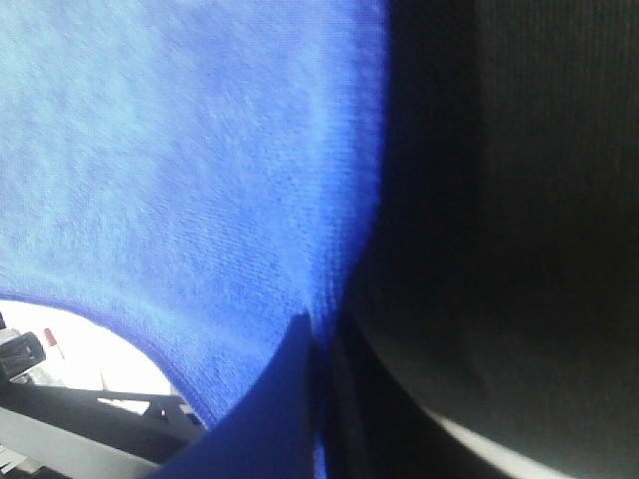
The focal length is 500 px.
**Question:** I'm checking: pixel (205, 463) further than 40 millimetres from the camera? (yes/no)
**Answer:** yes

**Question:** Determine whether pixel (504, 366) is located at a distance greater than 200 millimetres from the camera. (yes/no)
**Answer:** no

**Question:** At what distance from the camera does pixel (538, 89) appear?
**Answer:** ~108 millimetres

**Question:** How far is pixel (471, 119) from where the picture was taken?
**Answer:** ~118 millimetres

